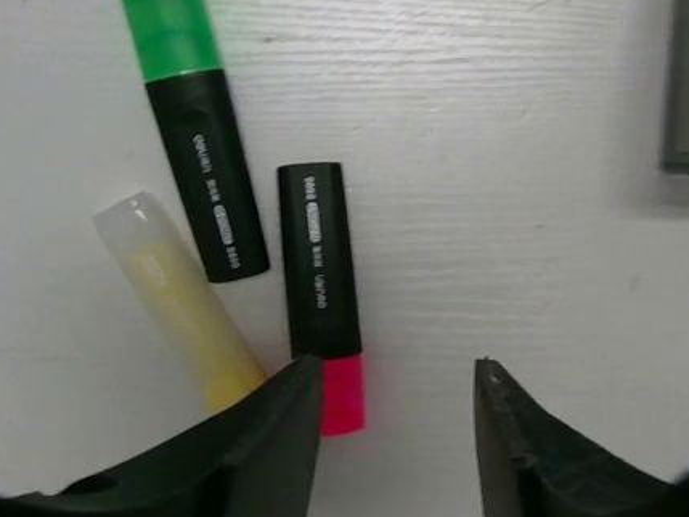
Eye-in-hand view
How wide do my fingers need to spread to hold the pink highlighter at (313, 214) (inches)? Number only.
1.0
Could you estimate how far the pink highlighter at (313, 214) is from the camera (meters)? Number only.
0.229
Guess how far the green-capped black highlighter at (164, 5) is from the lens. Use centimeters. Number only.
20.6
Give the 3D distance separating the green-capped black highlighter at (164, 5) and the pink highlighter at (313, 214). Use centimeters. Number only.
8.4
